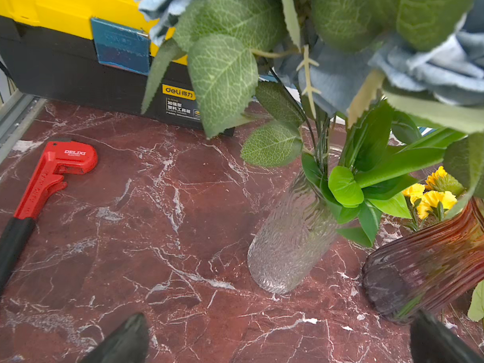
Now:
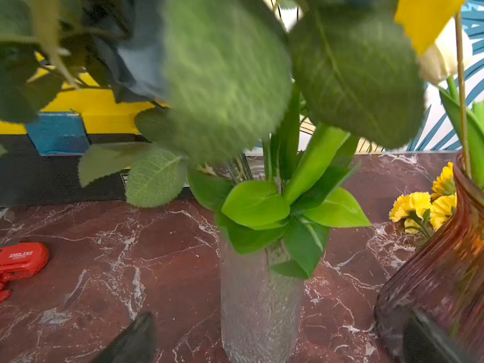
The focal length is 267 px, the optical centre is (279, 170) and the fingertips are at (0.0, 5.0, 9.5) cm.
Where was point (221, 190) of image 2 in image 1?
[311, 164]
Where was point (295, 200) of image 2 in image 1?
[365, 188]
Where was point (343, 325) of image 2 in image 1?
[337, 271]
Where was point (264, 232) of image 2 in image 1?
[347, 209]
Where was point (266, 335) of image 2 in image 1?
[294, 269]
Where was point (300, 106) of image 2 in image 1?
[393, 123]
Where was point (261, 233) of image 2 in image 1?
[346, 210]
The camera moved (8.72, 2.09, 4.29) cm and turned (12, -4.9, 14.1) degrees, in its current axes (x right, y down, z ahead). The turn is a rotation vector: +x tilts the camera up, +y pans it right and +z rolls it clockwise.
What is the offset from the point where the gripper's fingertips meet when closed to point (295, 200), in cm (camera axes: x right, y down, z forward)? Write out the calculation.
Match in image 1: (365, 188)
Lens distortion: small
With the camera's turn undone = (365, 188) rotated by (-12, 4.9, -14.1) degrees = (403, 221)
Shift in x = 403 − 295 = 108 px
Pixels from centre = 403 − 279 = 124 px
Depth = (focal length × move right − pixels from centre × move ahead) / shift = (267 × 8.72 − 124 × 4.29) / 108 = (2328.24 − 531.96) / 108 = 1796.28 / 108 = 16.6 cm
Right of the camera ≈ 1.0 cm
Down from the camera ≈ 1.7 cm
Offset = (right, down, depth) − fingertips = (1.0, 1.7, 16.6) − (0.0, 5.0, 9.5) = (1.0, -3.3, 7.1) cm
Between the fingers? no
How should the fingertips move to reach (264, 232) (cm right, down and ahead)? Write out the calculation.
Match in image 1: (347, 209)
Lens distortion: small
With the camera's turn undone = (347, 209) rotated by (-12, 4.9, -14.1) degrees = (391, 248)
Shift in x = 391 − 264 = 127 px
Pixels from centre = 391 − 279 = 112 px
Depth = (focal length × move right − pixels from centre × move ahead) / shift = (267 × 8.72 − 112 × 4.29) / 127 = (2328.24 − 480.48) / 127 = 1847.76 / 127 = 14.5 cm
Right of the camera ≈ -0.8 cm
Down from the camera ≈ 3.2 cm
Offset = (right, down, depth) − fingertips = (-0.8, 3.2, 14.5) − (0.0, 5.0, 9.5) = (-0.8, -1.8, 5.0) cm
Between the fingers? no
